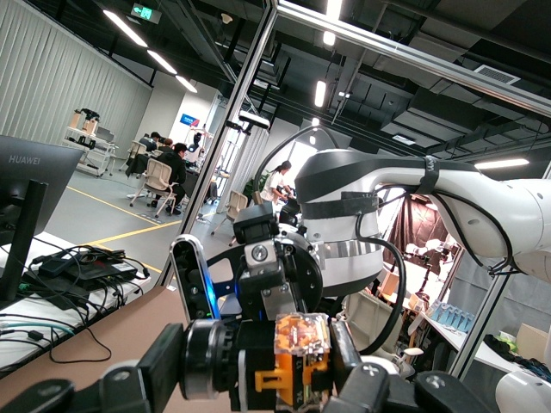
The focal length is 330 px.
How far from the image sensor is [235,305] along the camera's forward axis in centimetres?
24.6

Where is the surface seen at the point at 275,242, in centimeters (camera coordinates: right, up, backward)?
(-0.1, -2.1, -22.0)

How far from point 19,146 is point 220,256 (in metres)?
0.798

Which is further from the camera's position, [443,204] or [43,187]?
[43,187]

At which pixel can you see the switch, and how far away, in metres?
[296,357], 0.142 metres

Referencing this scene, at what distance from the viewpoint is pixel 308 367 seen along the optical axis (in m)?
0.141

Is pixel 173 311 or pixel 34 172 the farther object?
pixel 173 311

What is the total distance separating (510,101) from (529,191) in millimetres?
895

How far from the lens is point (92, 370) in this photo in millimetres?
738

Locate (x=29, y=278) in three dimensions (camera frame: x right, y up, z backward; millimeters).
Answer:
(-687, -189, -914)

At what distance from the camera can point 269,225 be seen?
223 mm

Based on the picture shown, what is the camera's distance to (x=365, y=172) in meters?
0.413

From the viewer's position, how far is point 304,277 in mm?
265

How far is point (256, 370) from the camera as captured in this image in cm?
14.4

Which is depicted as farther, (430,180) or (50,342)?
(50,342)

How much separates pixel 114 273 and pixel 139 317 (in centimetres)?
19.8

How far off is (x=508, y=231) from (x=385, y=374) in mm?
439

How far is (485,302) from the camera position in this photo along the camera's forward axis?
1286 mm
